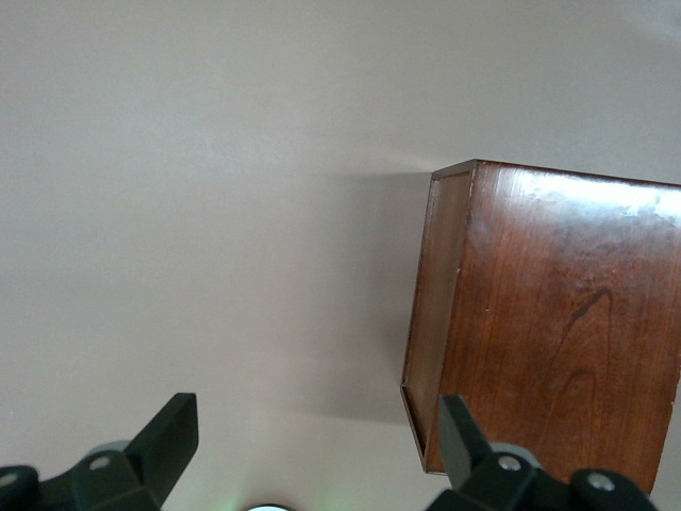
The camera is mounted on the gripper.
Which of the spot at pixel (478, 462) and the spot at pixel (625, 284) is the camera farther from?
spot at pixel (625, 284)
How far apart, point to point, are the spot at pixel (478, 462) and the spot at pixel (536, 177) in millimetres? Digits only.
366
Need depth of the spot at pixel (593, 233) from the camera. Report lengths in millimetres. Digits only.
419
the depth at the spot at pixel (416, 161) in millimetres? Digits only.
620
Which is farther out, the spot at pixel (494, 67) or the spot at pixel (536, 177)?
spot at pixel (494, 67)
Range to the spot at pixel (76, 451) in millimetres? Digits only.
687
